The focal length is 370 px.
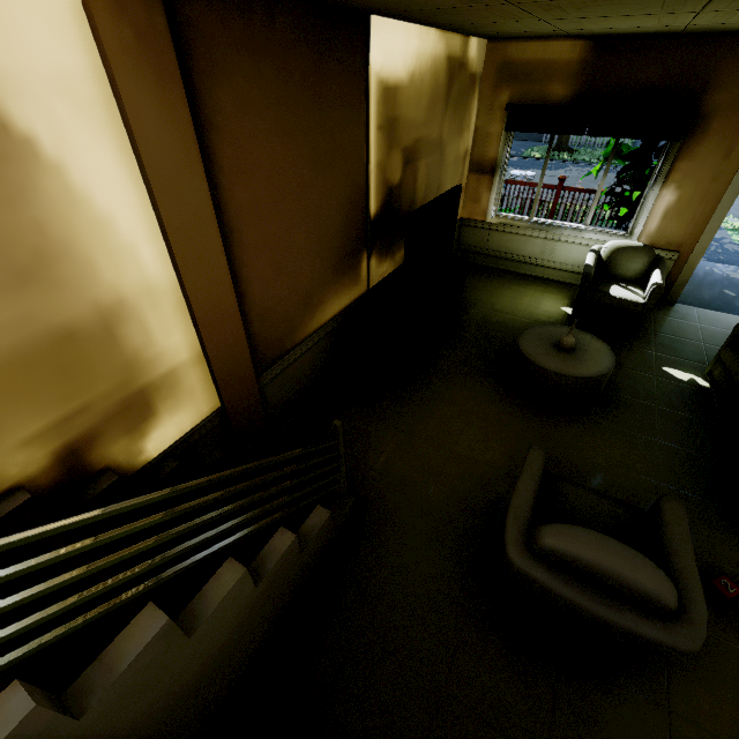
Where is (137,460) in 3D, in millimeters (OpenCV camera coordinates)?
(-1314, 515, 2098)

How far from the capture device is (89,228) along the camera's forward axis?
154 centimetres

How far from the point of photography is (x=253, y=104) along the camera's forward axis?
202 cm

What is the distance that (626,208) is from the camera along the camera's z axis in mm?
5340

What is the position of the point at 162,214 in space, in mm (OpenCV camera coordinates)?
(-971, -728, 1731)

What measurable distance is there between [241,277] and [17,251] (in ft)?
3.61

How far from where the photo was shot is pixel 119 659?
1137 mm

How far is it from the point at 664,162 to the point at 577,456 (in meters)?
3.82

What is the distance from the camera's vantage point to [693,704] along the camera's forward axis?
1.86 meters

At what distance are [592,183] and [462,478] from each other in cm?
1485

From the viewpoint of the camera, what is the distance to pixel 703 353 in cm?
419

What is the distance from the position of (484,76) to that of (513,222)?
1862 millimetres

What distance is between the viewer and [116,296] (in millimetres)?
1716

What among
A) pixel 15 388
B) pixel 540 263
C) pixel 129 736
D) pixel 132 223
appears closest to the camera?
pixel 129 736

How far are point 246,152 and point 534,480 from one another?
2.46 metres

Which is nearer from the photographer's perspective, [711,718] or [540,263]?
[711,718]

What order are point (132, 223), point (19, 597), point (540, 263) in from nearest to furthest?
point (19, 597)
point (132, 223)
point (540, 263)

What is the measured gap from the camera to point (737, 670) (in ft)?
6.46

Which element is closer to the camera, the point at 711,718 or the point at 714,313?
the point at 711,718

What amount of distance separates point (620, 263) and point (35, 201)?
537 centimetres

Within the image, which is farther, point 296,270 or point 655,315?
point 655,315

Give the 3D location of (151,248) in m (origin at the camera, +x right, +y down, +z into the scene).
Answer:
(-1.05, -0.58, 1.79)

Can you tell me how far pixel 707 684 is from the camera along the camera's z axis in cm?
192
